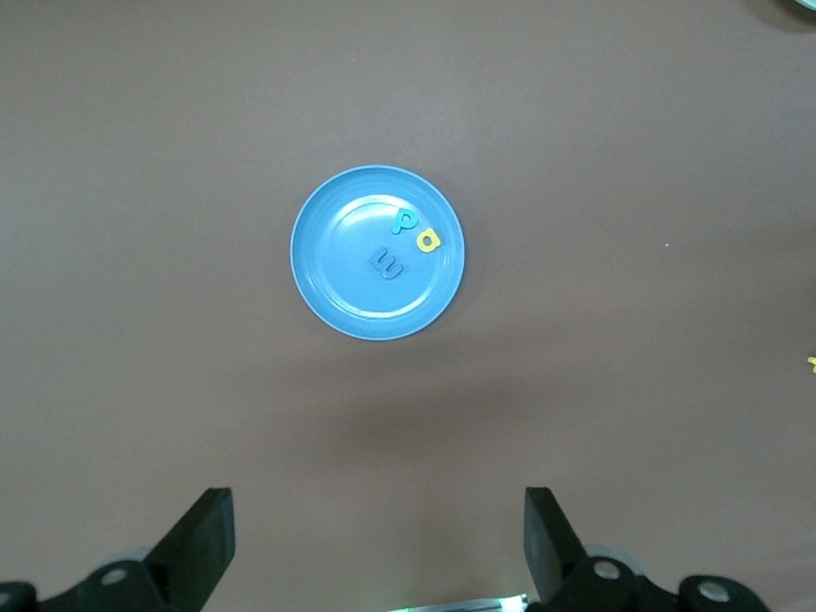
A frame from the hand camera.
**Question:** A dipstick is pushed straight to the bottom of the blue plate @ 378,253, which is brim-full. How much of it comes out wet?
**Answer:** approx. 17 millimeters

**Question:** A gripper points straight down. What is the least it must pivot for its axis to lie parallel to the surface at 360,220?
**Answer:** approx. 89 degrees

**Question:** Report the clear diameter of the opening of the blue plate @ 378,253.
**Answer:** approx. 185 millimeters

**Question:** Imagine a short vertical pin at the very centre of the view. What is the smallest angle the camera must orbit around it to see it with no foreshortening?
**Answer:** approx. 81 degrees

